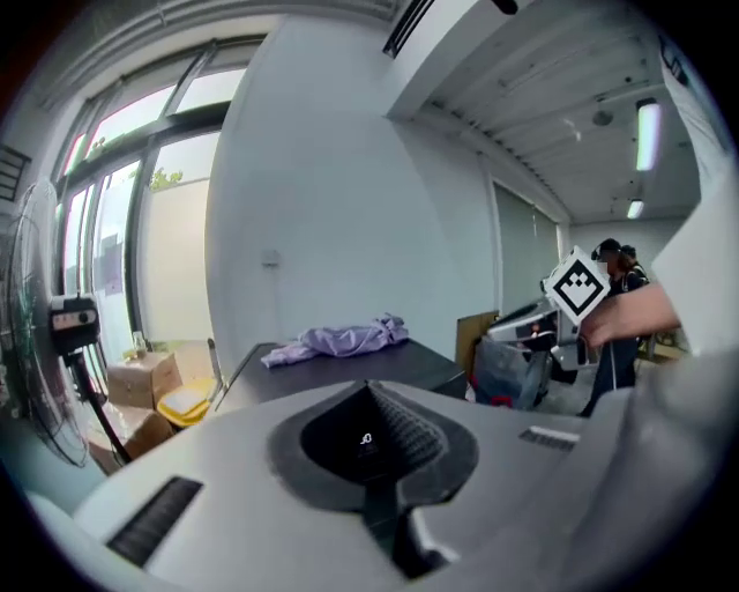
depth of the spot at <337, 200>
37.2 inches.

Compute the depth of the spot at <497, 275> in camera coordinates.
57.5 inches.

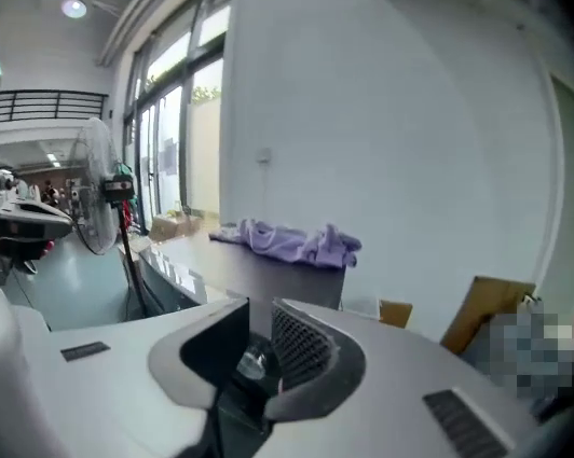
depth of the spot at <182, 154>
63.0 inches.

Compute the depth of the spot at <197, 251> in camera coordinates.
18.2 inches.

